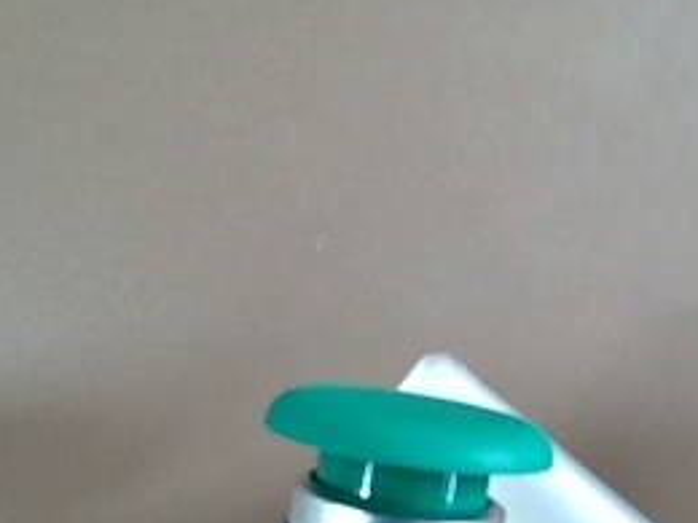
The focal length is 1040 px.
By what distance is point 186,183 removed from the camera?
359 mm

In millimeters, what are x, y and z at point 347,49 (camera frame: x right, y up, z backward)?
(0, 68, -348)

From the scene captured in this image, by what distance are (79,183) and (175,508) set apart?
0.384 ft

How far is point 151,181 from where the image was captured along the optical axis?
362mm

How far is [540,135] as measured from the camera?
336 mm

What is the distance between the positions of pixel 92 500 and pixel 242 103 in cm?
14.9

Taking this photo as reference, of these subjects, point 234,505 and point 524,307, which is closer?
point 524,307

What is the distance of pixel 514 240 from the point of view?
338mm

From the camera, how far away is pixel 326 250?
1.151 ft

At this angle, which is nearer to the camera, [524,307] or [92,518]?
[524,307]

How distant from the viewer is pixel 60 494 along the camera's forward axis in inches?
14.72

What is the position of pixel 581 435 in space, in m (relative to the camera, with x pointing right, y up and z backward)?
(0.077, -0.058, -0.334)

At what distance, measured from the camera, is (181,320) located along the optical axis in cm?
36.1

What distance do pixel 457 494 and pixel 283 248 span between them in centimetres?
22.5

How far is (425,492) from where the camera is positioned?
0.133m

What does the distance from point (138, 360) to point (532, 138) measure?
0.154 metres

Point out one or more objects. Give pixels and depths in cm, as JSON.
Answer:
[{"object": "button", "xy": [406, 427], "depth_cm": 13.2}]
